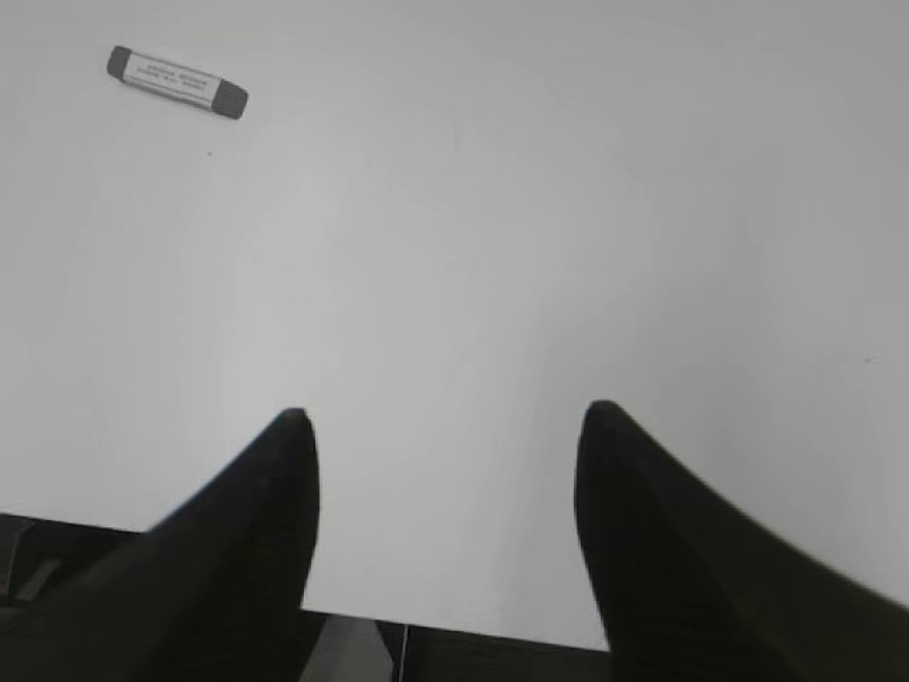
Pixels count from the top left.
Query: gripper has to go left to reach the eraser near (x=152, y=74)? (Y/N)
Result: Y
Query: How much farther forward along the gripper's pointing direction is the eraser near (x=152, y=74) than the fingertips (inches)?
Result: 10.1 inches
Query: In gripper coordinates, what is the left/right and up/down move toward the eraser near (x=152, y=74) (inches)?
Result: left 5.4 inches, then up 1.5 inches
